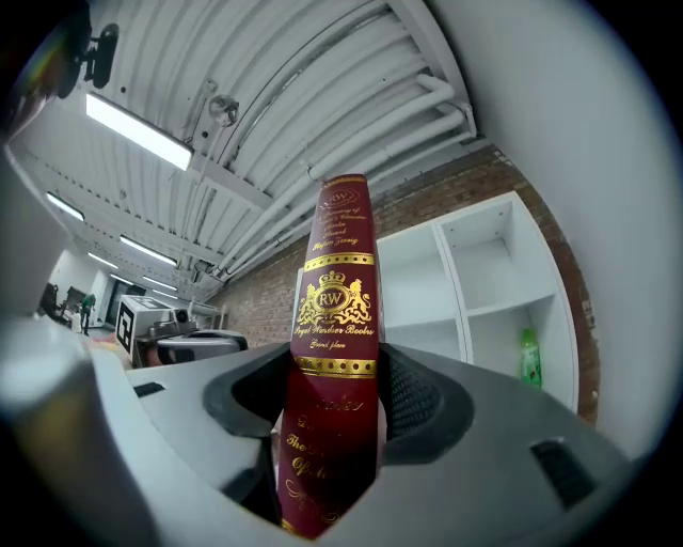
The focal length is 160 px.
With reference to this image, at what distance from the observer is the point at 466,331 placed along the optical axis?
33.6cm

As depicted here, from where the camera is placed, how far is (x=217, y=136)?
76.2 cm

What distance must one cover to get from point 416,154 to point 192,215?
2.69m

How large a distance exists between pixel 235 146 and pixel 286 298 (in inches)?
57.54

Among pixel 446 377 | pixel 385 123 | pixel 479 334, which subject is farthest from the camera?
pixel 385 123

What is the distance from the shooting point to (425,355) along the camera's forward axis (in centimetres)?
6.8

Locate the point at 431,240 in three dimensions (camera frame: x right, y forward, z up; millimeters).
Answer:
(372, 579, 107)

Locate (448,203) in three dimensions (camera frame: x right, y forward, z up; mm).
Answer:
(626, 766, 362)

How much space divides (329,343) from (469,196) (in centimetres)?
104.6

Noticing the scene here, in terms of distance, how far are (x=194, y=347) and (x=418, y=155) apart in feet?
4.00

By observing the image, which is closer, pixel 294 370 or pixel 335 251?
pixel 294 370

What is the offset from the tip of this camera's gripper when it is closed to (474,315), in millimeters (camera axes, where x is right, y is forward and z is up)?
(367, 234, -73)

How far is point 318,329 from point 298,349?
0.052ft

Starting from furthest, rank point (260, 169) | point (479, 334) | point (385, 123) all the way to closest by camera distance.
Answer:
point (260, 169)
point (385, 123)
point (479, 334)

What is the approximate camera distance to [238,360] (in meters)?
0.06

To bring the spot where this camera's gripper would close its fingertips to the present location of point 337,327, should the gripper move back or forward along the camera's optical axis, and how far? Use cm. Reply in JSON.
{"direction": "back", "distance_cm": 2.5}

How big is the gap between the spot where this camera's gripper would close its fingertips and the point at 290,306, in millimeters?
1372

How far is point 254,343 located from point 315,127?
7.095ft

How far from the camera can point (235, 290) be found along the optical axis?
2.71 meters

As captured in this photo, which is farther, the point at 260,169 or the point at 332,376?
the point at 260,169

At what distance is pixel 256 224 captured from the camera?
144.5 centimetres

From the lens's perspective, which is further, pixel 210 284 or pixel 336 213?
pixel 210 284

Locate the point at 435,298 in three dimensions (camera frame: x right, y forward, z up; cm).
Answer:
(41.8, 61.5, -13.0)

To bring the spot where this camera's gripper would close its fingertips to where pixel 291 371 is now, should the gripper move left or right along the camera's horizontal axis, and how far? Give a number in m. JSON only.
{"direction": "left", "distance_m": 0.018}

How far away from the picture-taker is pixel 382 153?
2.684ft

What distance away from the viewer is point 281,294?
156.2cm

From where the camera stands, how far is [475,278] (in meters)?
0.54
